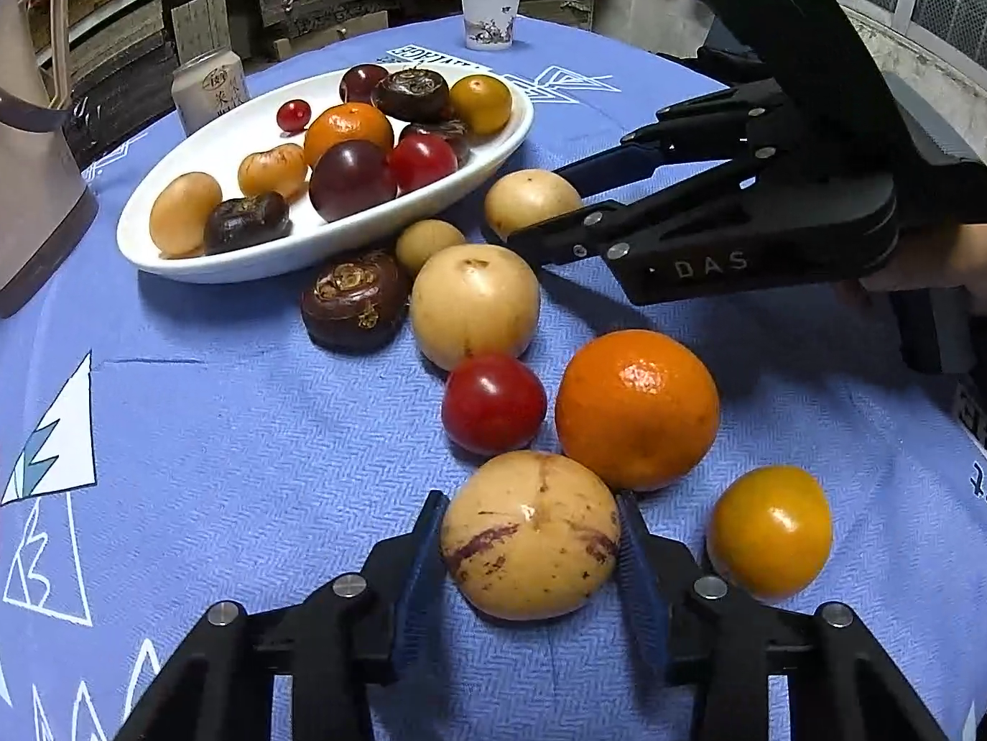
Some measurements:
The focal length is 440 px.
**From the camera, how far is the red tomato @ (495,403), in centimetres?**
11.9

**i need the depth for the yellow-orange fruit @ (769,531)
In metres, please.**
0.095

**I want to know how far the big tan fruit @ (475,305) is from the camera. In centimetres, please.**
13.0

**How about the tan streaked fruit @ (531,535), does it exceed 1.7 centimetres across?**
Yes

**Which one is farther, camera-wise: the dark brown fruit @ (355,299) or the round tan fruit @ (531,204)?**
round tan fruit

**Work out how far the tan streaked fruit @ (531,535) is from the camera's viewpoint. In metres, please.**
0.091

